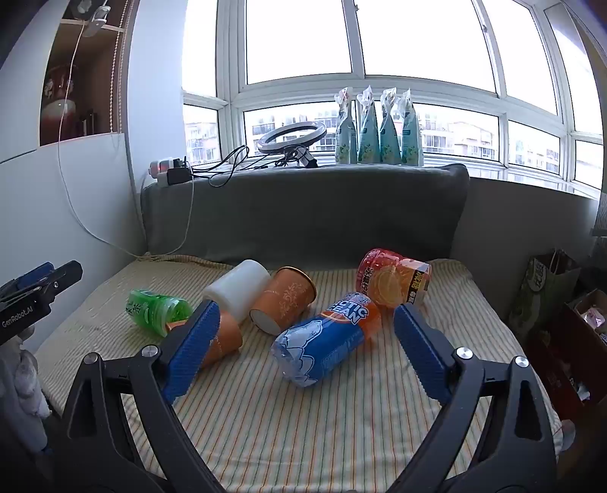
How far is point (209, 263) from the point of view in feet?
1.716

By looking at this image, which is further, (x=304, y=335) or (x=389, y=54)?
(x=389, y=54)

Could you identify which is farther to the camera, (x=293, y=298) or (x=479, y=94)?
(x=479, y=94)

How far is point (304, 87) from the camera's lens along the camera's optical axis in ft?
3.383

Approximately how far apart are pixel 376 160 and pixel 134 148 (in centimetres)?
72.7

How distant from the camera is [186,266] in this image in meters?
0.519

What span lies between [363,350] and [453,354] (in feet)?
0.733

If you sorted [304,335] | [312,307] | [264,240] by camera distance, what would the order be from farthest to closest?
1. [264,240]
2. [312,307]
3. [304,335]

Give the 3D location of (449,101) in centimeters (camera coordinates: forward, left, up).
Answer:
(91.5, -77.4, 74.4)

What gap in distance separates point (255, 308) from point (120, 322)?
0.284 meters

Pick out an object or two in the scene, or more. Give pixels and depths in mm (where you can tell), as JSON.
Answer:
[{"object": "striped yellow-and-white cloth", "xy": [303, 417], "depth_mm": 183}, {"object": "grey cushion", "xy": [303, 212], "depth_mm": 486}, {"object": "red-orange drink bottle cup", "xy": [392, 276], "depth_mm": 295}, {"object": "ring light", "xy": [292, 137]}]

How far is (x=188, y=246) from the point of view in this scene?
1.838 ft

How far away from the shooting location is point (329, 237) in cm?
49.5

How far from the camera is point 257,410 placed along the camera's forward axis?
0.191 metres

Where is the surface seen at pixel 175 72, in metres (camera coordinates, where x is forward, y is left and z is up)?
(0.632, 0.508, 0.657)

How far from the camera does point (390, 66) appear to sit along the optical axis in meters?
0.930

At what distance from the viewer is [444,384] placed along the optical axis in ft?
0.181

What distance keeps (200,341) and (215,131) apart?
130.3cm
